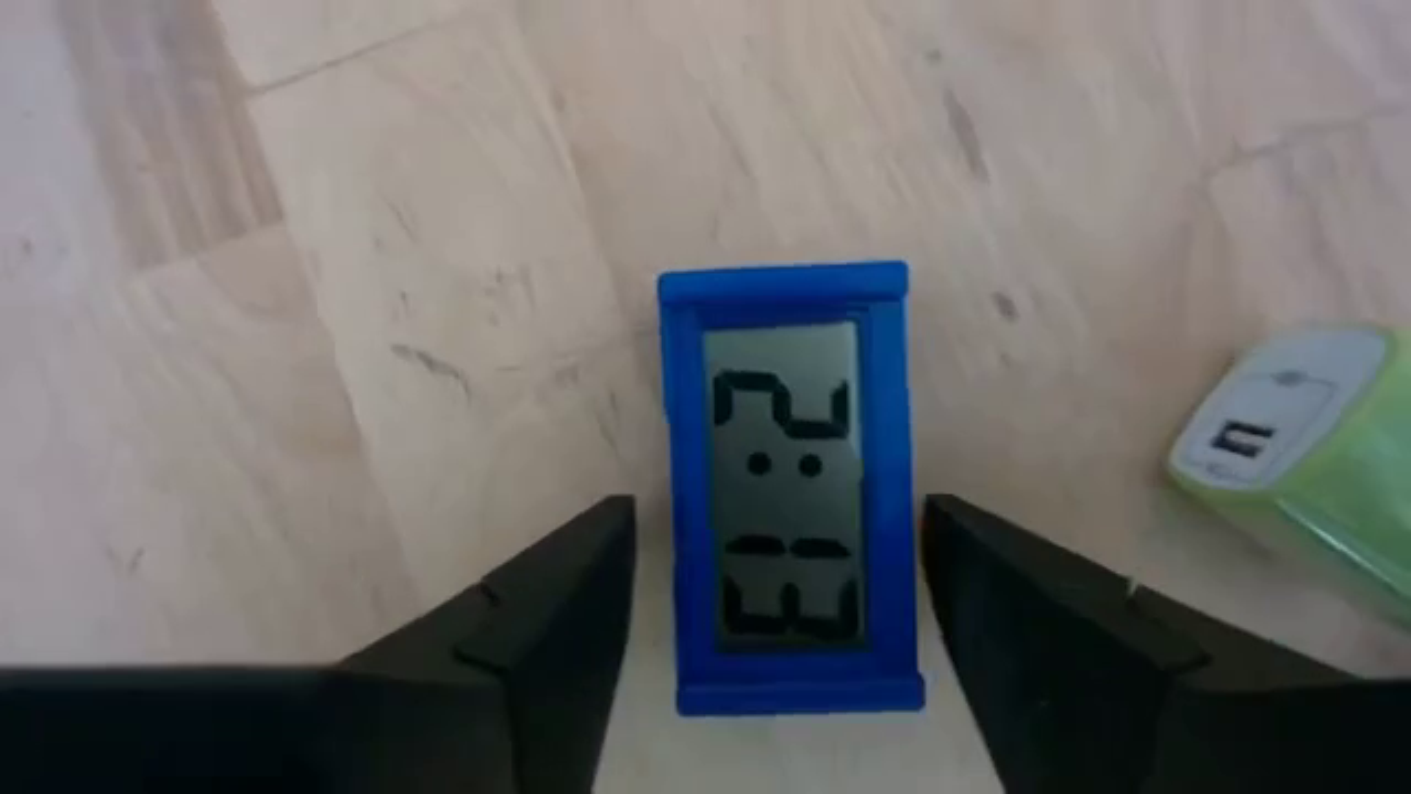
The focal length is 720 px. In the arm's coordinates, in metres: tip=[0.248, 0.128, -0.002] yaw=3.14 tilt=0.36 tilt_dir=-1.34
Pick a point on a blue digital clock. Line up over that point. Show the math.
Blue digital clock: at (783, 486)
Spot straight below the gripper: (777, 518)
Gap right in the image ≈ 0.001 m
Gap up in the image ≈ 0.007 m
Image right, in the arm's axes = (cos(yaw), sin(yaw)) = (cos(3.14), sin(3.14)) = (-1.000, 0.002)
Image up, in the arm's axes = (-sin(yaw), cos(yaw)) = (-0.002, -1.000)
Move = gap right · image right + gap up · image up = 0.001 · (-1.000, 0.002) + 0.007 · (-0.002, -1.000) = (-0.001, -0.007) m
Target = tip + move = (0.248, 0.128) + (-0.001, -0.007) = (0.247, 0.121) m
Distance to move = √((-0.001)² + (-0.007)²) = 0.007 m
Lined up to begin with (within 0.02 m)? 0.007 < 0.02, so yes
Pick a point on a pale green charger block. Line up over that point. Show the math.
Pale green charger block: at (1299, 453)
Spot straight below the gripper: (777, 518)
Gap right in the image ≈ 0.064 m
Gap up in the image ≈ 0.012 m
Image right, in the arm's axes = (cos(yaw), sin(yaw)) = (cos(3.14), sin(3.14)) = (-1.000, 0.002)
Image up, in the arm's axes = (-sin(yaw), cos(yaw)) = (-0.002, -1.000)
Move = gap right · image right + gap up · image up = 0.064 · (-1.000, 0.002) + 0.012 · (-0.002, -1.000) = (-0.064, -0.012) m
Target = tip + move = (0.248, 0.128) + (-0.064, -0.012) = (0.184, 0.116) m
Distance to move = √((-0.064)² + (-0.012)²) = 0.065 m
Lined up to begin with (within 0.02 m)? 0.065 ≥ 0.02, so no
